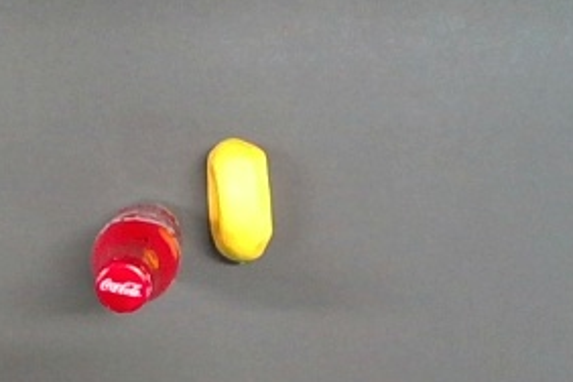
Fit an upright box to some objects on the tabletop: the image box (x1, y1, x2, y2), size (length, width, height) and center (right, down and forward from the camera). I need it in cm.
red bottle: [91, 203, 181, 313], [4.4, 4.3, 18.6], [-8.8, 3.0, 46.8] cm

